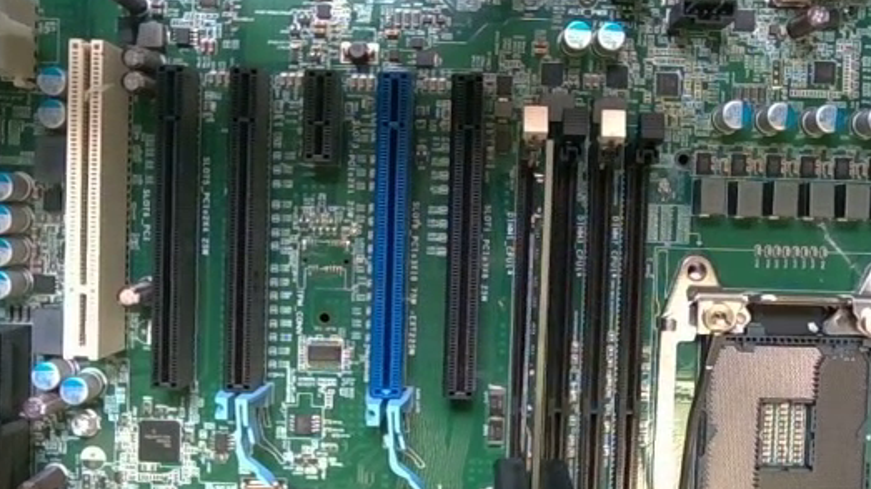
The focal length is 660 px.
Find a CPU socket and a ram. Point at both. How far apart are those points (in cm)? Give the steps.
CPU socket: pixel (790, 428), depth ≈ 19.2 cm
Ram: pixel (533, 326), depth ≈ 19.0 cm
Gap across the image ≈ 8.2 cm
Depth gap = 19.2 − 19.0 = 0.2 cm
Total distance = √(gap across the image² + depth gap²) = √(8.2² + 0.2²) = 8.2 cm
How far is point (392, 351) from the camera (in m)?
0.183
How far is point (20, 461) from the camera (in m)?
0.186
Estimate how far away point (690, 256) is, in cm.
19.1
